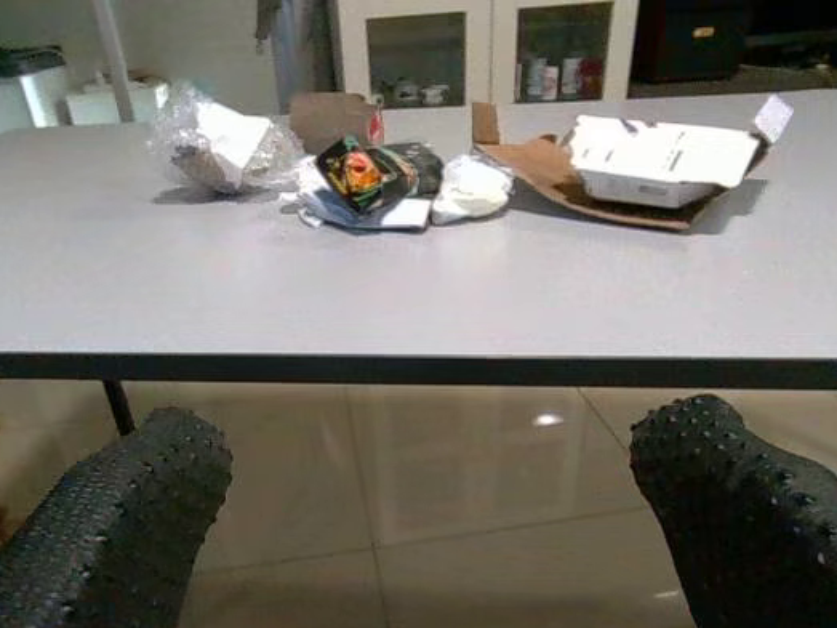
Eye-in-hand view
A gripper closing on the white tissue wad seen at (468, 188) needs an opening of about 0.04 m.
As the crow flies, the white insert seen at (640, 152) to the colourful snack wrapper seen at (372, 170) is 0.17 m.
